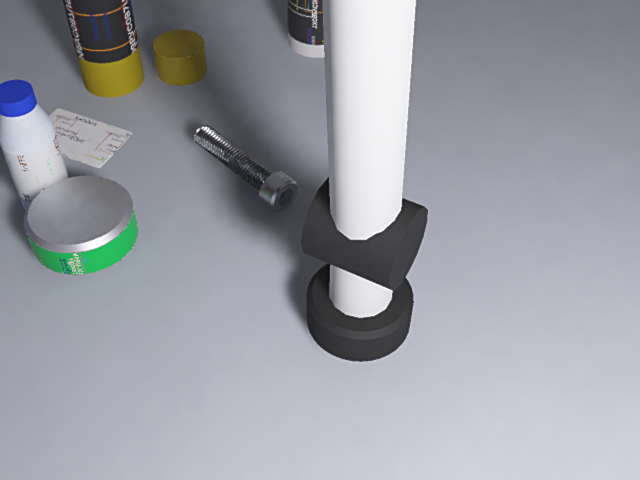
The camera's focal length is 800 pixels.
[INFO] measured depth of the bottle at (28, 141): 621 millimeters
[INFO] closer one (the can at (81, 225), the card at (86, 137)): The can
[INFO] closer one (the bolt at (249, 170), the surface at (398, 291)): The surface at (398, 291)
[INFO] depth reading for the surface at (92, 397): 559 millimeters
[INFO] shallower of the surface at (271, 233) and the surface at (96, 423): The surface at (96, 423)
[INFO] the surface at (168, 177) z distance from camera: 711 millimeters
